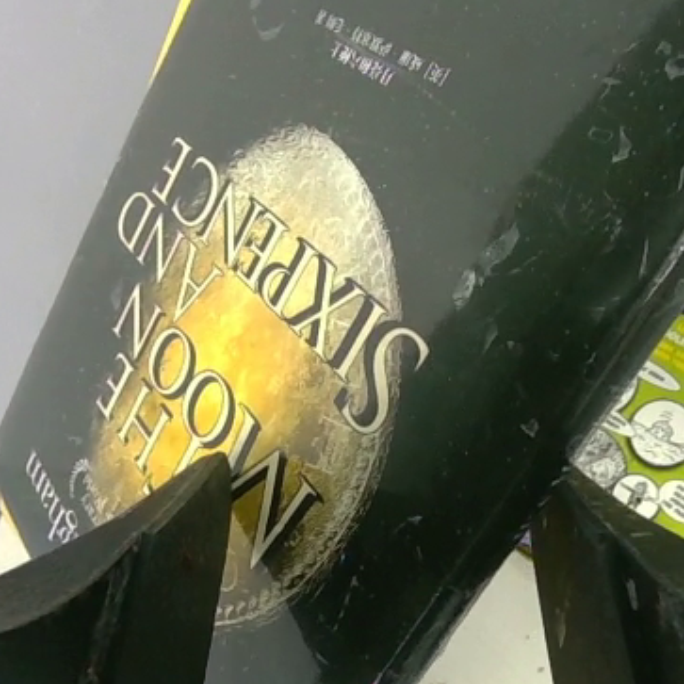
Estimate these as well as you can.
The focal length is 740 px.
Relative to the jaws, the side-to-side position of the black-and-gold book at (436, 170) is 1.0 cm right.
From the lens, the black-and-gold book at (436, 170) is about 13.1 cm away.
